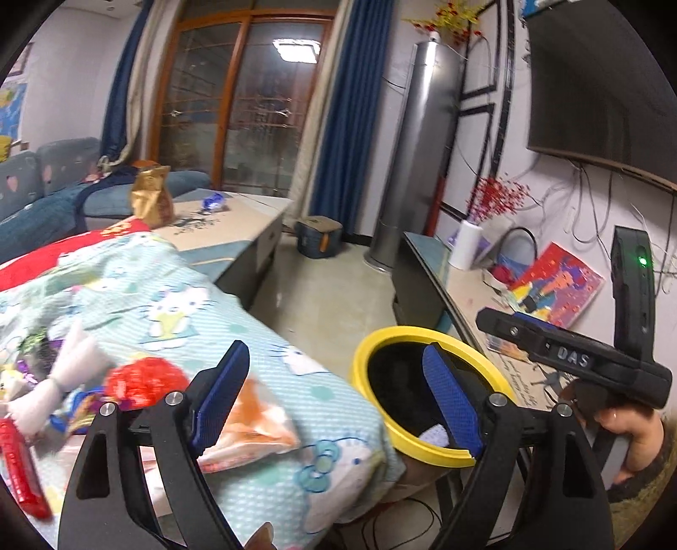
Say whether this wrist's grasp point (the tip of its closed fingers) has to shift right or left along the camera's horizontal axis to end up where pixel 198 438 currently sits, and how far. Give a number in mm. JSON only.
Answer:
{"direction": "left", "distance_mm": 40}

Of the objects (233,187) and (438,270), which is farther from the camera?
(233,187)

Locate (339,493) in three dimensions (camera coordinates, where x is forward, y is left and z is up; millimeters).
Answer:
(147, -2, -164)

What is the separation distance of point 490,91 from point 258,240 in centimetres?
160.2

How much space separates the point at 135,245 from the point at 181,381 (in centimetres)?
37.2

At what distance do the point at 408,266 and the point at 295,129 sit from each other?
1711 millimetres

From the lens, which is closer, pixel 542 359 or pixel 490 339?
pixel 542 359

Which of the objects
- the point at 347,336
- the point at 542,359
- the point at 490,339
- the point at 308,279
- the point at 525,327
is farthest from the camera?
the point at 308,279

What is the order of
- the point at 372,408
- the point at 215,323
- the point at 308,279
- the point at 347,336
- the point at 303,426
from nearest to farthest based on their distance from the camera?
the point at 303,426 < the point at 372,408 < the point at 215,323 < the point at 347,336 < the point at 308,279

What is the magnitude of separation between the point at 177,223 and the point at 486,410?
45.75 inches

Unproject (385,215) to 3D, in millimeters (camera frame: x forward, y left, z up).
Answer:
(1803, -347, 450)

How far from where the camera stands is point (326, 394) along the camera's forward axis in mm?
232

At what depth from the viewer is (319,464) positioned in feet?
0.533

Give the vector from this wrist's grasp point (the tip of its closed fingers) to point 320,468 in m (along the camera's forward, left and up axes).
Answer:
(0.029, 0.012, -0.111)

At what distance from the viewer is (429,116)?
142.3 cm

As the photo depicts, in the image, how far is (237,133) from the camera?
6.700ft

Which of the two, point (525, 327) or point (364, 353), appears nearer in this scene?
point (525, 327)

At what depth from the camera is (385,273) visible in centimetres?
186.7

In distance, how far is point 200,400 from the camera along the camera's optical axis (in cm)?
6.8

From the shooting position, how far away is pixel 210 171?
2.158 metres

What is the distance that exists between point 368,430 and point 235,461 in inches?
4.84

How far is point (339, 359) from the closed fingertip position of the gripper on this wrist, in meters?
0.956

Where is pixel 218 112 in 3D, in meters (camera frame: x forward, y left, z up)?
(1.877, 1.102, 1.544)

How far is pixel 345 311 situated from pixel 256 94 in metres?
2.089

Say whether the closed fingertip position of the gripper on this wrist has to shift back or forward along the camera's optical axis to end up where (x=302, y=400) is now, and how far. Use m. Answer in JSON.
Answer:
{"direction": "forward", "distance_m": 0.084}

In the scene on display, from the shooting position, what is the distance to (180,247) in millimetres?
752

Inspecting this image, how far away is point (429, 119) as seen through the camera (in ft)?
4.700
